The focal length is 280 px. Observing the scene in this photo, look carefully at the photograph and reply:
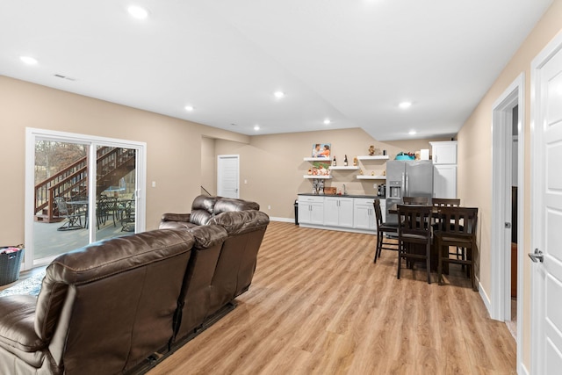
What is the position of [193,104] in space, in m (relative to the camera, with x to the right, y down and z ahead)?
(-1.62, -1.53, 5.24)

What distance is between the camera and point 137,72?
3635 mm

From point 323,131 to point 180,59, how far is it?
5.35m

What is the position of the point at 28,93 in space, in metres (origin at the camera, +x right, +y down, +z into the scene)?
(-3.56, -1.33, 4.00)

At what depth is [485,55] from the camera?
2.40m

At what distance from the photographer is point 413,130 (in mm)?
5980

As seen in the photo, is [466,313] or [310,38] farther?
[466,313]

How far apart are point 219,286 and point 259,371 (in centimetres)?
81

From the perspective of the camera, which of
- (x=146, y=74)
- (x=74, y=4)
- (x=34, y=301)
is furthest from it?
(x=146, y=74)

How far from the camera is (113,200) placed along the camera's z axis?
5.29 m

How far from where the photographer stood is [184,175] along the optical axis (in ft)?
21.6

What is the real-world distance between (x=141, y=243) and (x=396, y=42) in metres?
2.32

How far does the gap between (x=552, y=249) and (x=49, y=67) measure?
5075 mm

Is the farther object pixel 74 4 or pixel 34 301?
pixel 74 4

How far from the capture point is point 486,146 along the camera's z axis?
316cm

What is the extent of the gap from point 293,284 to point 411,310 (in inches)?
53.1

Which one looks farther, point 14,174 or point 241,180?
point 241,180

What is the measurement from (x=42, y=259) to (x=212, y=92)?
12.0 feet

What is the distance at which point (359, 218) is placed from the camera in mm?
6812

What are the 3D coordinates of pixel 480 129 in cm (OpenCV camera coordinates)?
(251, -73, 356)

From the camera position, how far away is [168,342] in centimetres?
209

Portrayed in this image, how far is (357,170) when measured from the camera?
770 cm

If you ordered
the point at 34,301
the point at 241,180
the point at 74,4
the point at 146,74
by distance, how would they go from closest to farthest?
the point at 34,301 → the point at 74,4 → the point at 146,74 → the point at 241,180
